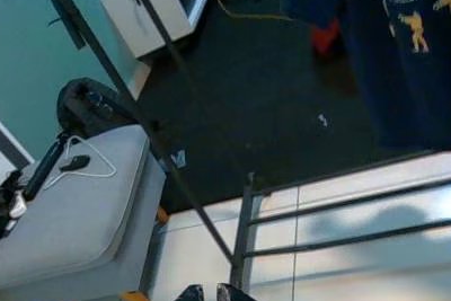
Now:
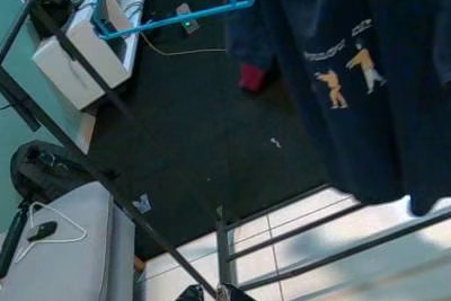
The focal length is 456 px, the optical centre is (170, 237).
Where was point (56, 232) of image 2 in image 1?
[88, 166]
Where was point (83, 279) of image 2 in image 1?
[104, 212]
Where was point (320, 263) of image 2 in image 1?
[341, 242]
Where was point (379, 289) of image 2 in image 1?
[393, 278]
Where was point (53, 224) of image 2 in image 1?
[86, 158]
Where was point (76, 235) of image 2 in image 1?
[106, 171]
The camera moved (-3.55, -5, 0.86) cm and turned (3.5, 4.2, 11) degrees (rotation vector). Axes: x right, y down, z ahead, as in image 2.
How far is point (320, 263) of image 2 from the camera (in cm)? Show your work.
Same point in image 1: (341, 242)
Lens distortion: small
Without the rotation = (341, 242) rotated by (-3.5, -4.2, -11) degrees = (305, 240)
Parallax in y = 240 − 263 = -23 px
Pixels from centre = 240 − 237 = 3 px
Depth = (focal length × move down − pixels from centre × move ahead) ÷ parallax = (456 × (-5) − 3 × 0.86) ÷ (-23) = (-2280 − 2.58) ÷ (-23) = -2282.58 ÷ (-23) = 99.2 cm
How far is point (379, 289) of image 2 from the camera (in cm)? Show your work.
Same point in image 1: (393, 278)
Lens distortion: small
Without the rotation = (393, 278) rotated by (-3.5, -4.2, -11) degrees = (360, 265)
Parallax in y = 265 − 289 = -24 px
Pixels from centre = 265 − 237 = 28 px
Depth = (focal length × move down − pixels from centre × move ahead) ÷ parallax = (456 × (-5) − 28 × 0.86) ÷ (-24) = (-2280 − 24.08) ÷ (-24) = -2304.08 ÷ (-24) = 96.0 cm
